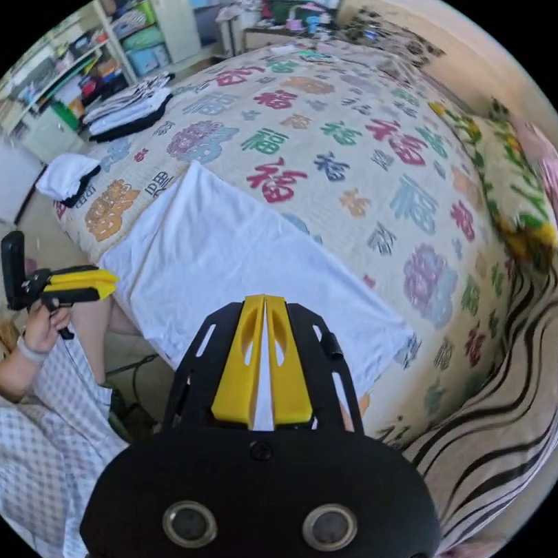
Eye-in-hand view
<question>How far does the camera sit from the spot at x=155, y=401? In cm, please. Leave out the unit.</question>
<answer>66.2</answer>
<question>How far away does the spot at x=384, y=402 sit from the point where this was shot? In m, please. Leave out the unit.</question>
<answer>0.296</answer>
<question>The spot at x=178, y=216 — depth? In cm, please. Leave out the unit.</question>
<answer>35.3</answer>
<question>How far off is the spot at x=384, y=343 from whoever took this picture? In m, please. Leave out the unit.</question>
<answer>0.319</answer>
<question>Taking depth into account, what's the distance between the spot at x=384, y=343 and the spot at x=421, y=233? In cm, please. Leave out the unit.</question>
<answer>25.8</answer>
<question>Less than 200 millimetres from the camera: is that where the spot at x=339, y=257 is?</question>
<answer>no</answer>
